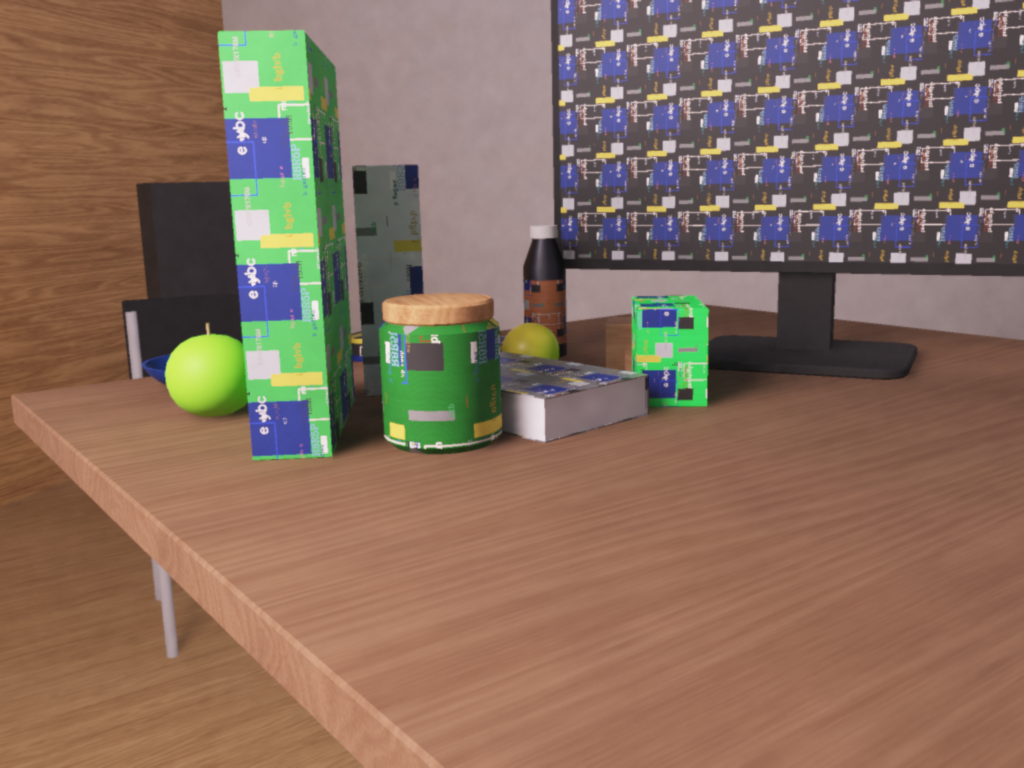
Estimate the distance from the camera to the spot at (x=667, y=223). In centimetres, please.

about 106.1 centimetres

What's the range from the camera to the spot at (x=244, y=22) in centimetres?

about 461.4 centimetres

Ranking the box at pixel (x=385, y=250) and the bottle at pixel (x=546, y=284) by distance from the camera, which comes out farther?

the bottle

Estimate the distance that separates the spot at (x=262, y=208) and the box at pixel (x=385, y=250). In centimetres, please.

about 22.3 centimetres

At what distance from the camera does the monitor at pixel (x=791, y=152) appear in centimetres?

about 99.0 centimetres

